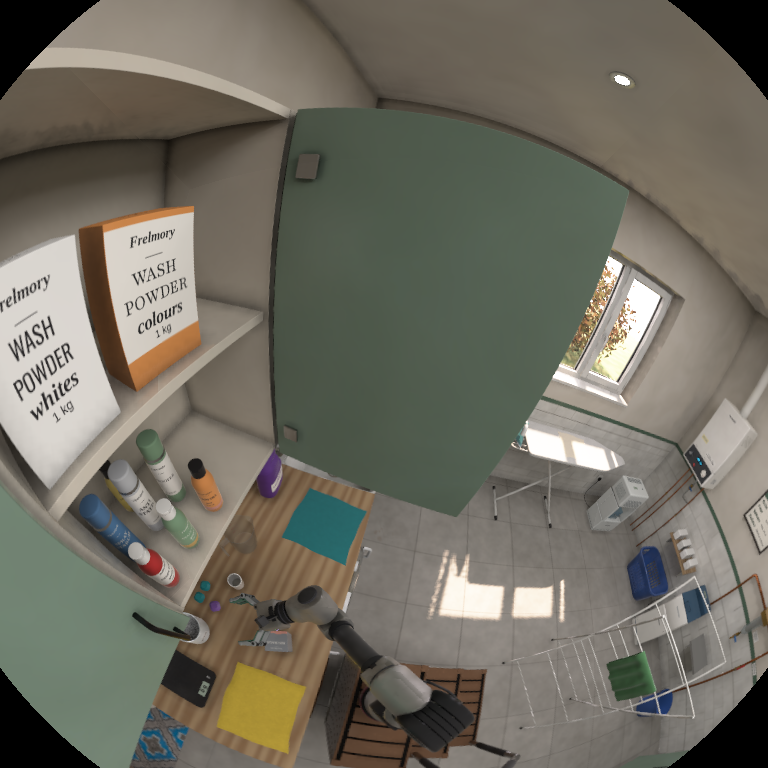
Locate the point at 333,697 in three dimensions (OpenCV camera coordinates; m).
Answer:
(-0.273, 1.696, 0.867)

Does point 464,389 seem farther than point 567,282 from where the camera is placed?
Yes

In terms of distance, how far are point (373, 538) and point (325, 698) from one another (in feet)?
4.11

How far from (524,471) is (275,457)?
2.43 metres

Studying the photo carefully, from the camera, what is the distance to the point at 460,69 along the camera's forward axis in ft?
2.10

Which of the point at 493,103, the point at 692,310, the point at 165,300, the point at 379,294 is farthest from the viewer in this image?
the point at 692,310

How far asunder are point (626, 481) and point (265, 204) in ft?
10.56

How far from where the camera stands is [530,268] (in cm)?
32.4

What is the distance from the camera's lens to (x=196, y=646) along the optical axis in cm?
53.9

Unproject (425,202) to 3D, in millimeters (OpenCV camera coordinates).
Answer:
(54, -234, 318)

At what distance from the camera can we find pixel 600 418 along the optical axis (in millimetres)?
2048

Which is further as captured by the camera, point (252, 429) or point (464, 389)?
point (252, 429)

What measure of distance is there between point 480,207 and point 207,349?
1.369ft

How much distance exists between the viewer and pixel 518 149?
0.24m

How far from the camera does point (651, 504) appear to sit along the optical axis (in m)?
2.08

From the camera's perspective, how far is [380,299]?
1.344 ft

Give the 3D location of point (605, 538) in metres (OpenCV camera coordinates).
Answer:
(2.353, 1.642, 2.103)

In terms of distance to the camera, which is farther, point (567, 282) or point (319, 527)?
point (319, 527)

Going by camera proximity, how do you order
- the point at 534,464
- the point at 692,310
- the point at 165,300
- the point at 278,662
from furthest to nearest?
the point at 534,464 > the point at 692,310 > the point at 278,662 > the point at 165,300

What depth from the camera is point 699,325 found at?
1.33 metres

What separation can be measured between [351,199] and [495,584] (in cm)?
244.8

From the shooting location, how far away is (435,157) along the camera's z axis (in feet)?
0.92

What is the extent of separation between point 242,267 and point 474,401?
0.47m
